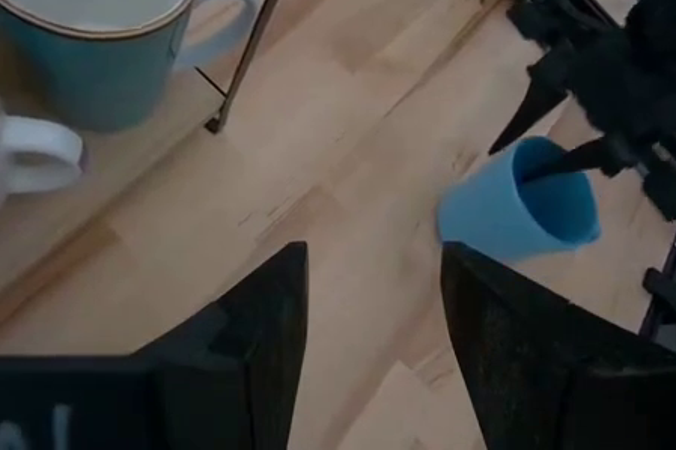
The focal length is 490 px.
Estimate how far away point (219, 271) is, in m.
0.346
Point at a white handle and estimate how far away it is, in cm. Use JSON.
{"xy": [35, 136], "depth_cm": 20.8}
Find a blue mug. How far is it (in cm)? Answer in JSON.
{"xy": [517, 218], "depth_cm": 33.8}
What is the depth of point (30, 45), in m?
0.219
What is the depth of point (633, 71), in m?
0.292
